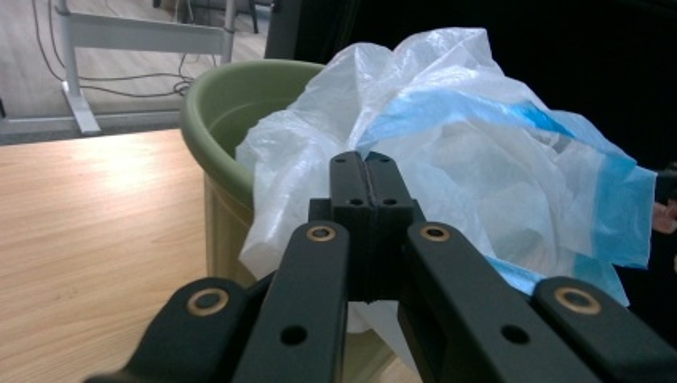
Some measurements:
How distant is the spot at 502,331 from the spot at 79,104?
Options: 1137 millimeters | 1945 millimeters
1945 millimeters
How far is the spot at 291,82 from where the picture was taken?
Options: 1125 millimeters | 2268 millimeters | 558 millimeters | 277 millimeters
277 millimeters
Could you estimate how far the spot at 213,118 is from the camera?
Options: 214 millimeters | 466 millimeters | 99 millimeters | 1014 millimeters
214 millimeters
